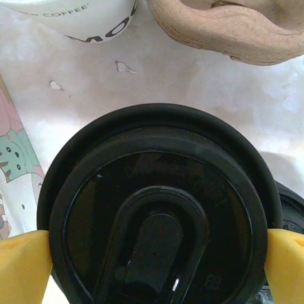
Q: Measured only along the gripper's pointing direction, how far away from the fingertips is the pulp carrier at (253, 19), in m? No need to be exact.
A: About 0.07 metres
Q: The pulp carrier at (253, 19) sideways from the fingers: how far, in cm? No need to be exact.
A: 4 centimetres to the right
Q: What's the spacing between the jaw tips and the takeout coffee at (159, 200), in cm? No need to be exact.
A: About 2 centimetres
